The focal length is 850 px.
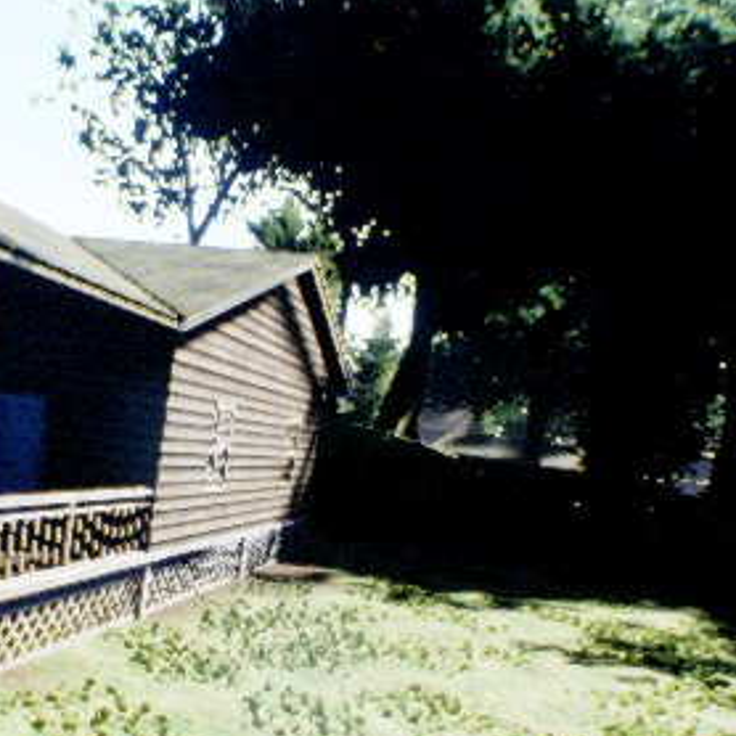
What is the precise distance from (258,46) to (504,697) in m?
38.9

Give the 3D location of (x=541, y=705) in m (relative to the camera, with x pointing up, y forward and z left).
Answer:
(-4.72, 11.59, -2.39)

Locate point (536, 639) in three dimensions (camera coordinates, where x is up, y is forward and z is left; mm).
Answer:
(-5280, 16263, -3181)

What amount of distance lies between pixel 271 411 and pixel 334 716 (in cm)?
931

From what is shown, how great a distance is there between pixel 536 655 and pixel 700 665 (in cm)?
371

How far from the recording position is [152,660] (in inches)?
403

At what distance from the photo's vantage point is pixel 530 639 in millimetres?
16184

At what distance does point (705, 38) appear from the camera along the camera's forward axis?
38.8m

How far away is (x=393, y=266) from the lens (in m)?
57.8

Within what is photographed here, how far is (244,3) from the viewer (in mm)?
49289

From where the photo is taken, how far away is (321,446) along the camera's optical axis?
101 feet

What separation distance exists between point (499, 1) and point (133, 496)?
38036 mm

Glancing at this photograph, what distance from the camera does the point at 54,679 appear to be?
8.89m

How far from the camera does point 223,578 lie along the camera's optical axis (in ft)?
53.9

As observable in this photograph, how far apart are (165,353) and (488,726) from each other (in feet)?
22.9

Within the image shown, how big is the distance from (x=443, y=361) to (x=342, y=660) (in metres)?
70.4

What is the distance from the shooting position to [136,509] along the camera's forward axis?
12.5m

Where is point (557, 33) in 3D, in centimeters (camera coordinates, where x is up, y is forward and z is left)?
(1266, 3888, -702)
